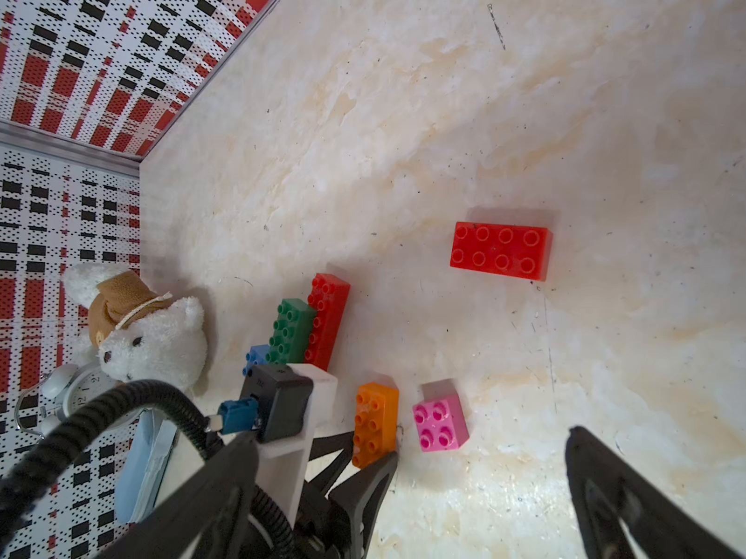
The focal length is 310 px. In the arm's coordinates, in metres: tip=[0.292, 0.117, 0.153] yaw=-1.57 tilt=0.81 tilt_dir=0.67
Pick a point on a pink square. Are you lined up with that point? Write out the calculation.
Pink square: pixel (440, 424)
Spot straight below the gripper: (524, 381)
Error right in the picture ≈ -0.056 m
Error up in the picture ≈ -0.031 m
Picture right, in the arm's axes = (cos(yaw), sin(yaw)) = (cos(-1.57), sin(-1.57)) = (0.001, -1.000)
Picture up, in the arm's axes = (-sin(yaw), cos(yaw)) = (1.000, 0.001)
Move = error right · picture right + error up · picture up = -0.056 · (0.001, -1.000) + (-0.031) · (1.000, 0.001) = (-0.031, 0.056) m
Target = tip + move = (0.292, 0.117) + (-0.031, 0.056) = (0.261, 0.173) m
Distance to move = √((-0.031)² + 0.056²) = 0.064 m
Lined up (within 0.02 m)? 0.064 ≥ 0.02, so no
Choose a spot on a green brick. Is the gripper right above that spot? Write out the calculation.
Green brick: pixel (288, 342)
Spot straight below the gripper: (524, 381)
Error right in the picture ≈ -0.210 m
Error up in the picture ≈ 0.018 m
Picture right, in the arm's axes = (cos(yaw), sin(yaw)) = (cos(-1.57), sin(-1.57)) = (0.001, -1.000)
Picture up, in the arm's axes = (-sin(yaw), cos(yaw)) = (1.000, 0.001)
Move = error right · picture right + error up · picture up = -0.210 · (0.001, -1.000) + 0.018 · (1.000, 0.001) = (0.018, 0.210) m
Target = tip + move = (0.292, 0.117) + (0.018, 0.210) = (0.310, 0.327) m
Distance to move = √(0.018² + 0.210²) = 0.211 m
Lined up (within 0.02 m)? 0.211 ≥ 0.02, so no
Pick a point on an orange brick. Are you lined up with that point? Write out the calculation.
Orange brick: pixel (375, 398)
Spot straight below the gripper: (524, 381)
Error right in the picture ≈ -0.116 m
Error up in the picture ≈ -0.022 m
Picture right, in the arm's axes = (cos(yaw), sin(yaw)) = (cos(-1.57), sin(-1.57)) = (0.001, -1.000)
Picture up, in the arm's axes = (-sin(yaw), cos(yaw)) = (1.000, 0.001)
Move = error right · picture right + error up · picture up = -0.116 · (0.001, -1.000) + (-0.022) · (1.000, 0.001) = (-0.022, 0.116) m
Target = tip + move = (0.292, 0.117) + (-0.022, 0.116) = (0.270, 0.233) m
Distance to move = √((-0.022)² + 0.116²) = 0.118 m
Lined up (within 0.02 m)? 0.118 ≥ 0.02, so no
